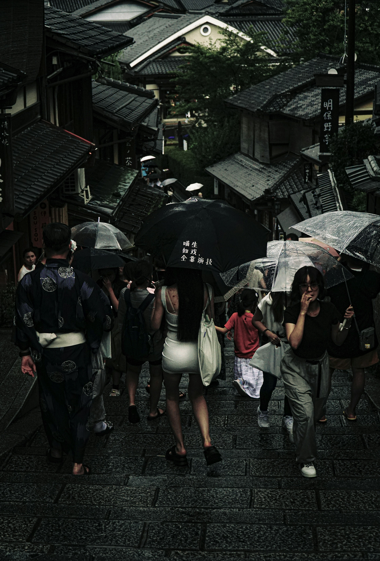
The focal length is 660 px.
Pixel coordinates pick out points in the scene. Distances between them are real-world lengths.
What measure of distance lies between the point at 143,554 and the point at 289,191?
22.1 meters

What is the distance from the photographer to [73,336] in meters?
5.68

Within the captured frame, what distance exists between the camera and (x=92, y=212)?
55.4 feet

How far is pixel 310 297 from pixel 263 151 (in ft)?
82.8

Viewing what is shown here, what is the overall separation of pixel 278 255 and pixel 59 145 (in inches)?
349

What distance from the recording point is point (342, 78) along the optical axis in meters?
21.9

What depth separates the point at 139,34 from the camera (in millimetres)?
52469

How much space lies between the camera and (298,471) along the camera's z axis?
577 cm

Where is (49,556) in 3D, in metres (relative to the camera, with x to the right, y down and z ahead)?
(-0.90, 1.76, 4.25)

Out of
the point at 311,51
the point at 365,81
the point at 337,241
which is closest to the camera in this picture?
the point at 337,241

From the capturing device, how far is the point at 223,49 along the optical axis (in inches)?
1355

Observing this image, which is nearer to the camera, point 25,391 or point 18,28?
point 25,391

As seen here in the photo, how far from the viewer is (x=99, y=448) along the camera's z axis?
6.36 meters

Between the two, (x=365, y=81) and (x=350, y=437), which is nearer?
(x=350, y=437)

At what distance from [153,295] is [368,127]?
1054 centimetres

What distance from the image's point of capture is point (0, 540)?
175 inches

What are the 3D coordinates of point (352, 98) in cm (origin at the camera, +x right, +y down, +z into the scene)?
(460, -515, 1878)

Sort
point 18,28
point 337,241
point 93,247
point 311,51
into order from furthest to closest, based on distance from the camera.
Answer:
point 311,51 > point 18,28 > point 93,247 > point 337,241

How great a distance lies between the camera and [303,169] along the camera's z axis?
25.1 metres

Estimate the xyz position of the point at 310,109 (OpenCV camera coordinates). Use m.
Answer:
(4.60, -6.52, 25.42)

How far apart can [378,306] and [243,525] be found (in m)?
5.37

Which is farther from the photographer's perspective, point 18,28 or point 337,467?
point 18,28

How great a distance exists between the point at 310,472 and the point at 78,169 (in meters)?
12.3
